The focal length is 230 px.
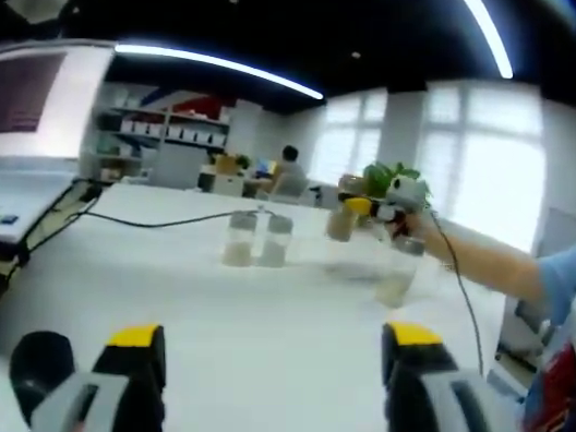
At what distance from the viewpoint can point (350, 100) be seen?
3601mm

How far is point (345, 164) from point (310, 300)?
357.9cm

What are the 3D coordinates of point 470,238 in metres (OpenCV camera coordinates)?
(1.905, 0.198, 1.797)

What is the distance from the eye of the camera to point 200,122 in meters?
4.50

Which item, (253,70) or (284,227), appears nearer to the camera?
(284,227)

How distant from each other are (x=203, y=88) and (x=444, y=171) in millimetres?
4998

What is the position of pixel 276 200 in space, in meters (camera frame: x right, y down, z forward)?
(-0.138, -0.192, 2.759)

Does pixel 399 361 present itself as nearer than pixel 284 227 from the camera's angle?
Yes

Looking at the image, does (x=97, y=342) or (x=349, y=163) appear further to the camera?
(x=349, y=163)

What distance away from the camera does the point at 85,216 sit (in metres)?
0.39

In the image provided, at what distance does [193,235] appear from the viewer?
0.48 m

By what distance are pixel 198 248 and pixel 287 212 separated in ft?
2.29

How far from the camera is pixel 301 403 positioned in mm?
143

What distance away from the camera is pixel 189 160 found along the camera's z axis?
5.712 feet

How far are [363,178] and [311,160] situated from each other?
3.39m

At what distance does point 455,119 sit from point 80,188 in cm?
512.9

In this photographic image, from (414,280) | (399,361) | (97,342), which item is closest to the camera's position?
(399,361)

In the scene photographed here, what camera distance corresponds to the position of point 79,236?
0.29 meters

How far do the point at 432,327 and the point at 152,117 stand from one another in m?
5.52

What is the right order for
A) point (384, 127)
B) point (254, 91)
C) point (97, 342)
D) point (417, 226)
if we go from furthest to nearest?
point (254, 91) → point (384, 127) → point (417, 226) → point (97, 342)

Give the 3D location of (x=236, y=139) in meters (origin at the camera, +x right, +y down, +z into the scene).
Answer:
(-1.166, -1.774, 4.936)

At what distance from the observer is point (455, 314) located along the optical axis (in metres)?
0.35

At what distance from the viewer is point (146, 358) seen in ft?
0.21
